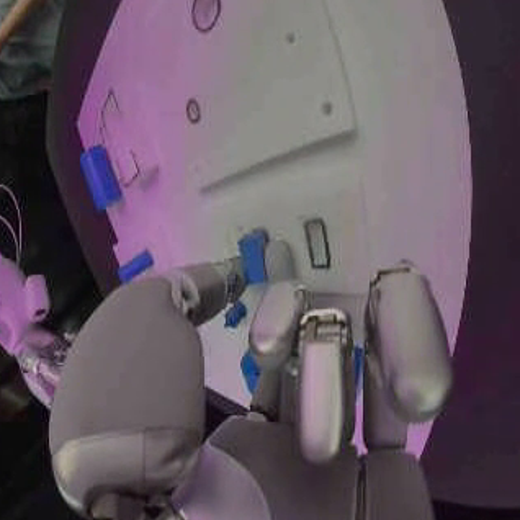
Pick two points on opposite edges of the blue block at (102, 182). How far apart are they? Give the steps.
Actual size ≈ 6.0 cm
Endpoints: (90, 148), (110, 205)
Size in the image = √((110 - 90)² + (205 - 148)²) = 60 px
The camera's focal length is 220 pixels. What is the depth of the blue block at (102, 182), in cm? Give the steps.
Depth = focal length · actual size / size in the image = 220 · 6.0 / 60 = 22.0 cm
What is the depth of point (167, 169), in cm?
17.0
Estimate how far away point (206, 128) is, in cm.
12.5
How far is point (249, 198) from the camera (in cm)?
13.2
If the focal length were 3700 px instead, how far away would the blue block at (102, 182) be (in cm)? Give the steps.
Depth = focal length · actual size / size in the image = 3700 · 6.0 / 60 = 370.0 cm
